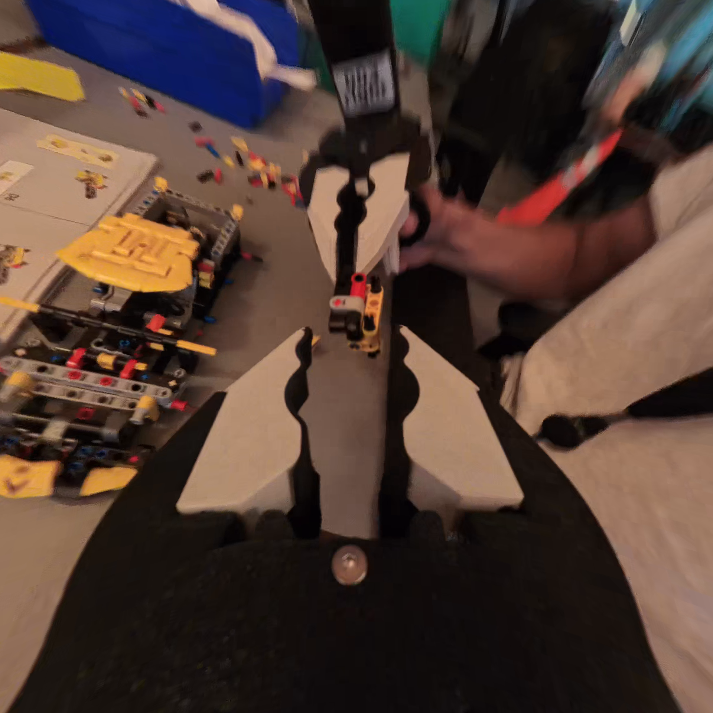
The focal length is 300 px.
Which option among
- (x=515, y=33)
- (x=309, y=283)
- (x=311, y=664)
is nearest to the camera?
(x=311, y=664)

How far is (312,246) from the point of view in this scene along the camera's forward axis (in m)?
0.353

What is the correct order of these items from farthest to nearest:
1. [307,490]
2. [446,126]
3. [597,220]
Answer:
[446,126], [597,220], [307,490]

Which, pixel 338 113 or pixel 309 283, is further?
pixel 338 113

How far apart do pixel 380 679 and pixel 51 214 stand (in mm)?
374

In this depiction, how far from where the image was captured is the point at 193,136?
384 mm

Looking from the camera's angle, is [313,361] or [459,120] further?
[459,120]

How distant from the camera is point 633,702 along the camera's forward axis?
3.8cm

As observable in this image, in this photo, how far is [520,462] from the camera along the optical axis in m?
0.071

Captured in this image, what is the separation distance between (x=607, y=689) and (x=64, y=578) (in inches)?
8.68

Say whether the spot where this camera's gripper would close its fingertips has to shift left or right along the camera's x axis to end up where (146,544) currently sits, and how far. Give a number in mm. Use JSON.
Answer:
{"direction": "left", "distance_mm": 39}

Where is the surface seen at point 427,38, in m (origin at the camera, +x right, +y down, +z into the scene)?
(0.245, -1.092, 1.026)

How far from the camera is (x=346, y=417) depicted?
9.91 inches

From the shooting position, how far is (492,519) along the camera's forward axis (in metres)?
0.060

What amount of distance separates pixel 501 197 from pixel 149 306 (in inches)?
125.38

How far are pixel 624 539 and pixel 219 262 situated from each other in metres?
0.368

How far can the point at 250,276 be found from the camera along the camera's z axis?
29.6 cm

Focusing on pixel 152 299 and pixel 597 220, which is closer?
pixel 152 299

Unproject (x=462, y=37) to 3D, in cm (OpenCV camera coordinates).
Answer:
(167.7, -504.9, 473.2)

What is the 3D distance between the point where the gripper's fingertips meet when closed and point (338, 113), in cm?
64.1

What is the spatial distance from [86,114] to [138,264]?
316 millimetres

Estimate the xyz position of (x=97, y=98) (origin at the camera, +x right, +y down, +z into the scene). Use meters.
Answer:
(-0.311, -0.310, 0.359)

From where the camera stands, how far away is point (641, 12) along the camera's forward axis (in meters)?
4.178

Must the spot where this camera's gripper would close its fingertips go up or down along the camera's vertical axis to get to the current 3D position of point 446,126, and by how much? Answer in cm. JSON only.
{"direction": "up", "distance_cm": 64.4}

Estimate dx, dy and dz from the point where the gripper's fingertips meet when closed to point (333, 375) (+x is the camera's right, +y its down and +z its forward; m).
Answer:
(-0.021, 0.032, 0.116)

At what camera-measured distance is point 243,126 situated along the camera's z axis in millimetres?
434

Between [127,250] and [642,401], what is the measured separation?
0.381m
